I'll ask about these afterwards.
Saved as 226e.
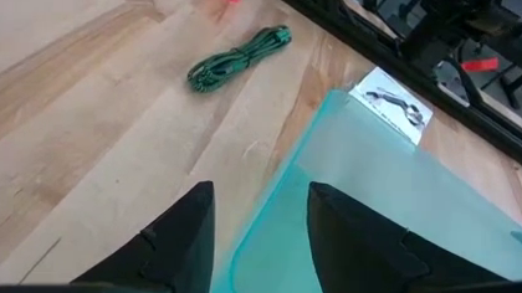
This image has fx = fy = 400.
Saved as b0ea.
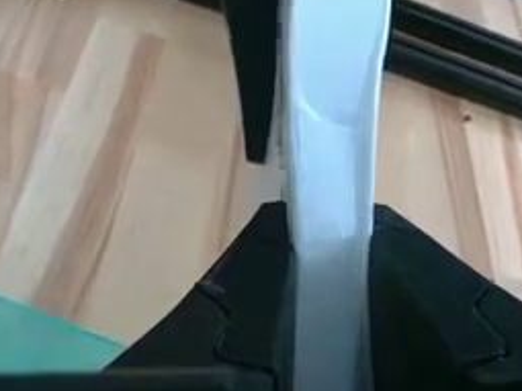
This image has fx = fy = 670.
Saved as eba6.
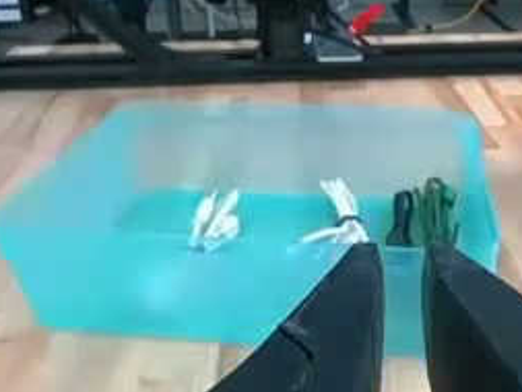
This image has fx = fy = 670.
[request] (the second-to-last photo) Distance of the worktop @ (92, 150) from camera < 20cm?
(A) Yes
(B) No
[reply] B
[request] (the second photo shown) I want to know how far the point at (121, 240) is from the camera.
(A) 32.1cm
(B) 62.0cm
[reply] A
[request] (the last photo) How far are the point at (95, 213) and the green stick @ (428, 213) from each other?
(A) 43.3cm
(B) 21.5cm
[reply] B
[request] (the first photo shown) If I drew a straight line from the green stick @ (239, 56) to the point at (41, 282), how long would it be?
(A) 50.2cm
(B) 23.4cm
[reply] B
